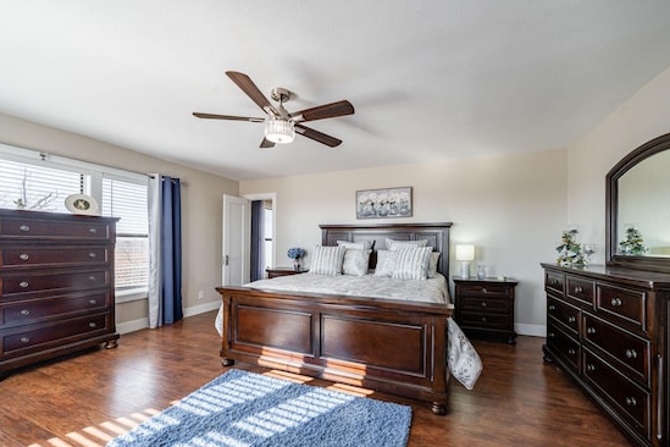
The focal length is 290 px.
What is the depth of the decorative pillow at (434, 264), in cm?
380.3
